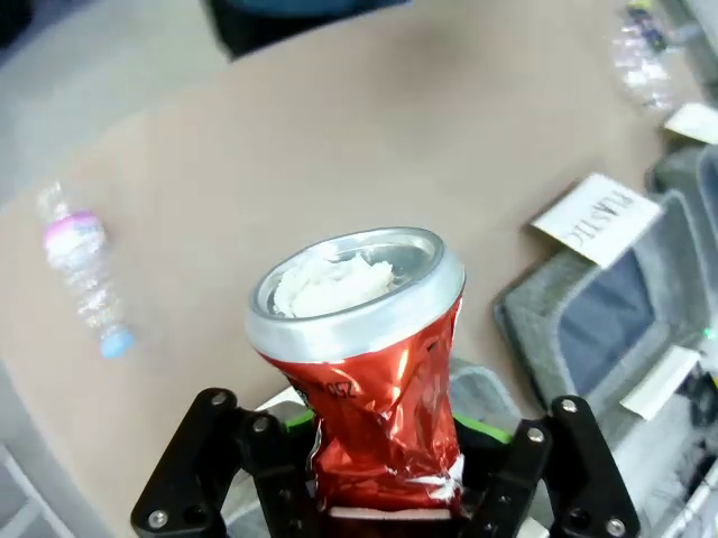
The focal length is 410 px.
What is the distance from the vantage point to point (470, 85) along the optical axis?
0.431 meters

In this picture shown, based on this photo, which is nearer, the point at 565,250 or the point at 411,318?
the point at 411,318

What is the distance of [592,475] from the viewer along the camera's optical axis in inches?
3.10

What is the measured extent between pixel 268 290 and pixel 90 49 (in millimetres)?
1388

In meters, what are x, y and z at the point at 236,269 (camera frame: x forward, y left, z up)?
(0.374, 0.116, 0.005)

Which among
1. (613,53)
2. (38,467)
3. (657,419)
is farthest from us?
(657,419)

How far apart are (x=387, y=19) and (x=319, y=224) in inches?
10.27

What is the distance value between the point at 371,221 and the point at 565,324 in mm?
268

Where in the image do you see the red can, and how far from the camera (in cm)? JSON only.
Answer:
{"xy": [377, 388], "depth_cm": 8.1}

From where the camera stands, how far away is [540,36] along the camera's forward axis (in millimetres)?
458

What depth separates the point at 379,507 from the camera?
86 millimetres

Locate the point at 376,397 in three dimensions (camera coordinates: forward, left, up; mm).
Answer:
(82, -4, -25)

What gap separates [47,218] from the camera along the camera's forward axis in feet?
1.084

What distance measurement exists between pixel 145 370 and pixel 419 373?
13.92 inches

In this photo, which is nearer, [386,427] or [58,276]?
[386,427]

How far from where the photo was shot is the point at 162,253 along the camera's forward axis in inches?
14.10

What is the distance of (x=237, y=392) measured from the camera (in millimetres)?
371

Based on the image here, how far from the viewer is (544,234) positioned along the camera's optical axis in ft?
1.472
